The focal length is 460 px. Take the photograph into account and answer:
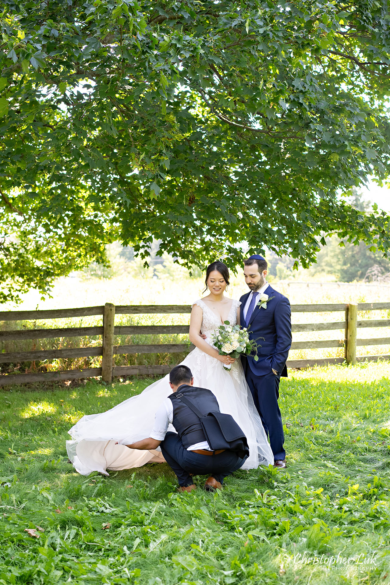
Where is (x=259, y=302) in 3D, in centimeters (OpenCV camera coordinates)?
(68, 10, 493)

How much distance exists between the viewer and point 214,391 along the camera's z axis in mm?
4891

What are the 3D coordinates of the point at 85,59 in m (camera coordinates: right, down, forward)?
(-1.18, -2.51, 5.00)

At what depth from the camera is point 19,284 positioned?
10.2 metres

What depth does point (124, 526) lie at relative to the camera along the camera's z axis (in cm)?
341

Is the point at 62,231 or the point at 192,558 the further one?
the point at 62,231

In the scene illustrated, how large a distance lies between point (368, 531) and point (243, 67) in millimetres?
4986

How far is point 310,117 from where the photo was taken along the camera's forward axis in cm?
575

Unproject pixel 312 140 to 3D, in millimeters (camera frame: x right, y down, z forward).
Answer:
(1501, -1932, 5914)

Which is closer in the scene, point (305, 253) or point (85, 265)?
point (305, 253)

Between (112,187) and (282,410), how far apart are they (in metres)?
4.12

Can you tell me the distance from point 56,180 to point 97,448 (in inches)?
137

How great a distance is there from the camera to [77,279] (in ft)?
109

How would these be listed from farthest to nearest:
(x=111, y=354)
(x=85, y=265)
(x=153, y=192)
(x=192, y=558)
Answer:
(x=85, y=265)
(x=111, y=354)
(x=153, y=192)
(x=192, y=558)

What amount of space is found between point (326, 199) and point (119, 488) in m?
6.10

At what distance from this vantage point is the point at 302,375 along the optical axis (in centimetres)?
979

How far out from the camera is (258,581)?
2664 millimetres

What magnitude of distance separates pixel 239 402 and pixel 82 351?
15.5ft

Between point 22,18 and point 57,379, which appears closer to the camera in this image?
point 22,18

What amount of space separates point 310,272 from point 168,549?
218 feet

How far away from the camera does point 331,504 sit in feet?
12.4

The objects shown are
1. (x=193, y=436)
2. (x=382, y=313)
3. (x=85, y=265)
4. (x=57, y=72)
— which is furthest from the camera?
(x=382, y=313)

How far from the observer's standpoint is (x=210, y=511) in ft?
12.1
